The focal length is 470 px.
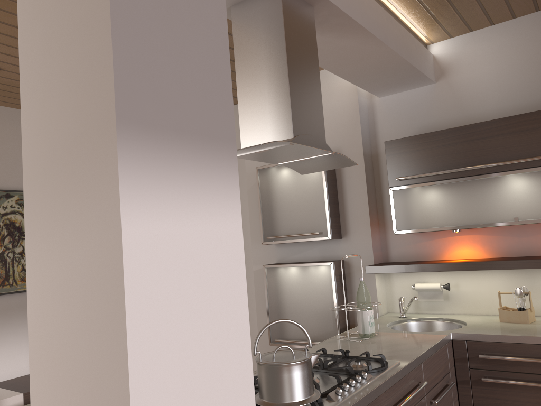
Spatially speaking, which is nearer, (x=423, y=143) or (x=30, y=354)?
(x=30, y=354)

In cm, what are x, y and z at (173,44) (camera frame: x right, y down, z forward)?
(-24, -39, 117)

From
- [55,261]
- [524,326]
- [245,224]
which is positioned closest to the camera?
[55,261]

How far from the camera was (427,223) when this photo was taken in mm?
2834

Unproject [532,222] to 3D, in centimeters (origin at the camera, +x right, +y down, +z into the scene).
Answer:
(140, 10, 250)

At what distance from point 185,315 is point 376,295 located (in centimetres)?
230

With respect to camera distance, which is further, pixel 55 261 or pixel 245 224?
pixel 245 224

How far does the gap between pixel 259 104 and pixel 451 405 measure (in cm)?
179

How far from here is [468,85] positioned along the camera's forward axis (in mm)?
3008

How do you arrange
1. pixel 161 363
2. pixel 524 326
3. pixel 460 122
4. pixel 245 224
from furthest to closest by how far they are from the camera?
1. pixel 245 224
2. pixel 460 122
3. pixel 524 326
4. pixel 161 363

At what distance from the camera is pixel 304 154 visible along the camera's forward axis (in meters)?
1.90

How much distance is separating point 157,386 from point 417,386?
55.0 inches

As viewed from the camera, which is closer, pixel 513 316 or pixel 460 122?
pixel 513 316

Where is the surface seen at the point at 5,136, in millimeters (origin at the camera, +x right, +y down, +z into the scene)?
(-2090, -523, 3695)

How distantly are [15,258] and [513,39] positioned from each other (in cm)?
382

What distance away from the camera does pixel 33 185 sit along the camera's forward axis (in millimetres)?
1195

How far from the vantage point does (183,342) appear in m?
1.08

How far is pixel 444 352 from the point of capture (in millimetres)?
2366

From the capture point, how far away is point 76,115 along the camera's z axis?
1089 millimetres

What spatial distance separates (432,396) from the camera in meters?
2.15

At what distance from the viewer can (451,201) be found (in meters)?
2.76

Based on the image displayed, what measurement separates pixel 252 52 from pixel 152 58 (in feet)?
2.65

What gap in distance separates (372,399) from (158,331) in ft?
3.16
